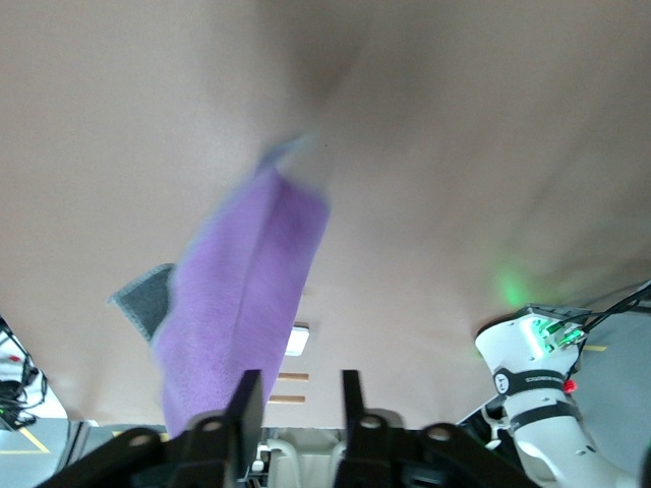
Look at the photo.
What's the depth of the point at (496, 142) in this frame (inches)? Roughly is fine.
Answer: It's about 20 in away.
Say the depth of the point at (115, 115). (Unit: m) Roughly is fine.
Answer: Somewhere near 0.45 m.
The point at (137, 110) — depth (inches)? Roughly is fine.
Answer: 18 in or so.
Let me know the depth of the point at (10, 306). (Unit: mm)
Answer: Somewhere near 710 mm.
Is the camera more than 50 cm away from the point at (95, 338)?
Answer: yes
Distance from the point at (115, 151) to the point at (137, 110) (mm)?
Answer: About 72 mm, straight-line.
